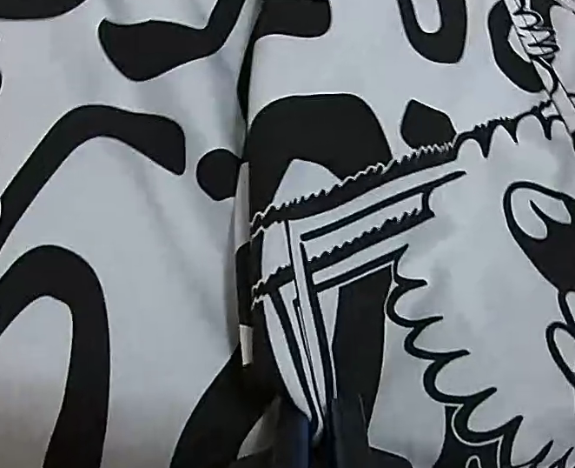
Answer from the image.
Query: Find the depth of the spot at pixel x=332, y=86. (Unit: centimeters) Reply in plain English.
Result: About 14.0 cm.
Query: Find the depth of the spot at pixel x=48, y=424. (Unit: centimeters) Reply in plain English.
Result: About 9.9 cm.
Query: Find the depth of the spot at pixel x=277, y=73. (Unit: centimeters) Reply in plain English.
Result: About 13.9 cm.
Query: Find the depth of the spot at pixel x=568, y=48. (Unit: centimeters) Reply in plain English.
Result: About 18.6 cm.
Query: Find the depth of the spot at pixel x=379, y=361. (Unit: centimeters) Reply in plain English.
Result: About 11.1 cm.
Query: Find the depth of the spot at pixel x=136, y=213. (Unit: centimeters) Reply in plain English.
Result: About 12.6 cm.
